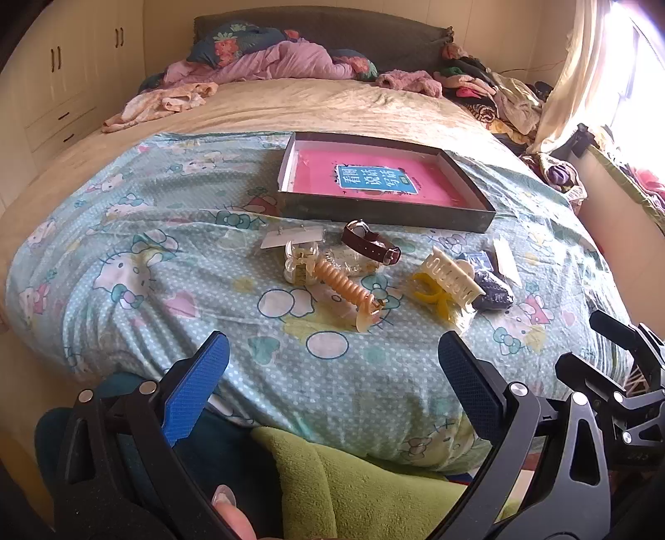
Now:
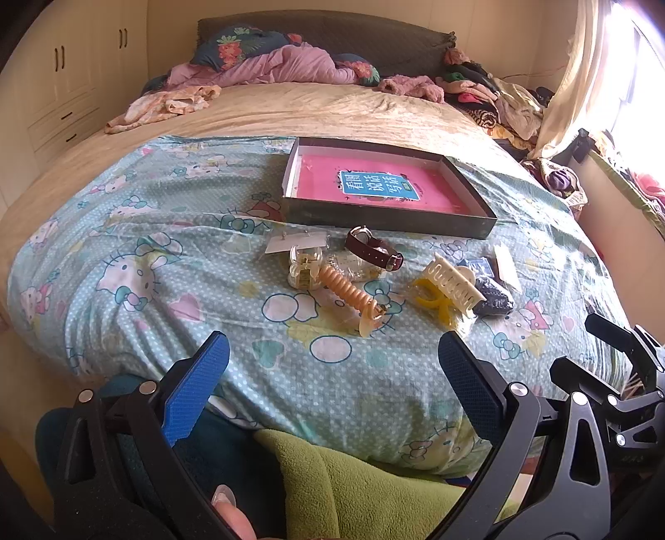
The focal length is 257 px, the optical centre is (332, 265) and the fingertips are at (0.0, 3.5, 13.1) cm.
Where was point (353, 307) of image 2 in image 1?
[350, 302]
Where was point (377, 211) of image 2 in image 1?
[374, 204]
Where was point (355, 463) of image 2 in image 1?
[352, 461]
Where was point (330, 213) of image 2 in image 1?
[326, 207]
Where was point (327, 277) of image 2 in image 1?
[323, 272]
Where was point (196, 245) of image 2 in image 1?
[192, 241]
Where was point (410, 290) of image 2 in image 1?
[407, 285]
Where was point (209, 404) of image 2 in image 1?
[208, 403]
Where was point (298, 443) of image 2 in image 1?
[294, 441]
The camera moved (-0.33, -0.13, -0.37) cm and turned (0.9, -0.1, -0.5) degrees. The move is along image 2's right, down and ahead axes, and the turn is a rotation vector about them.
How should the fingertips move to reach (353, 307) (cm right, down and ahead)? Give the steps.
Same point in image 1: (350, 302)
Lens distortion: small
Without the rotation = (350, 302) rotated by (-0.9, 0.1, 0.5) degrees = (350, 306)
Parallax in x = 350 − 353 = -3 px, too small to triangulate
Depth by eye ≈ 23.6 cm
Right of the camera = (x − centre x) × depth ÷ focal length = (353 − 332) × 23.6 ÷ 257 = 1.9 cm
Down from the camera = (y − centre y) × depth ÷ focal length = (307 − 265) × 23.6 ÷ 257 = 3.9 cm
From the fingertips = (right, down, depth) − fingertips = (1.9, 3.9, 23.6) − (0.0, 3.5, 13.1) = (1.9, 0.4, 10.5) cm
Is that point where the fingertips would close? no
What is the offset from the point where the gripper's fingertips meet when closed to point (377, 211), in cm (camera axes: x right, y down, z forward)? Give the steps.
Same point in image 1: (374, 204)
Lens distortion: small
Without the rotation = (374, 204) rotated by (-0.9, 0.1, 0.5) degrees = (375, 209)
Parallax in x = 375 − 377 = -2 px, too small to triangulate
Depth by eye ≈ 29.5 cm
Right of the camera ≈ 5.3 cm
Down from the camera ≈ -6.4 cm
From the fingertips = (right, down, depth) − fingertips = (5.3, -6.4, 29.5) − (0.0, 3.5, 13.1) = (5.3, -9.9, 16.4) cm
Is that point where the fingertips would close? no
